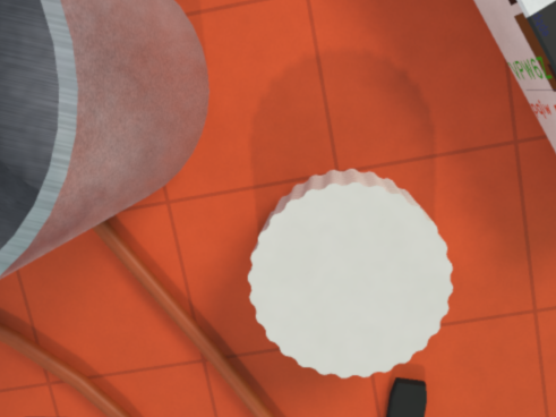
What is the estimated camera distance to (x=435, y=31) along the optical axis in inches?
7.26

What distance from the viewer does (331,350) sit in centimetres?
17.6

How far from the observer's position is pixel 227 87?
19.4 centimetres

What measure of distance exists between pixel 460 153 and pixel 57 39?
0.136 meters

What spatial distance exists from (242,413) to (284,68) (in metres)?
0.124

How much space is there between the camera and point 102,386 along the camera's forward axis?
0.218m

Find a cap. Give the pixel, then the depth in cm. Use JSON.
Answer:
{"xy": [350, 274], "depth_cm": 17.1}

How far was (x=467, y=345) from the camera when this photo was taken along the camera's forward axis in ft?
0.667

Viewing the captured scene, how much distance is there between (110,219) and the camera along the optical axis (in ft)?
0.675

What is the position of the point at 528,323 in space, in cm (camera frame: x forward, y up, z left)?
(20.0, -4.0, -8.6)

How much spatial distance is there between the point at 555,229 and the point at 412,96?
0.065m

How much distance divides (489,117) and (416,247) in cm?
5.4

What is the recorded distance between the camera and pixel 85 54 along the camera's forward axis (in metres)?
0.097

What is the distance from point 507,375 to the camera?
0.204 m

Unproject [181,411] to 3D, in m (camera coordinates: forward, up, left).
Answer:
(0.218, -0.075, 0.035)
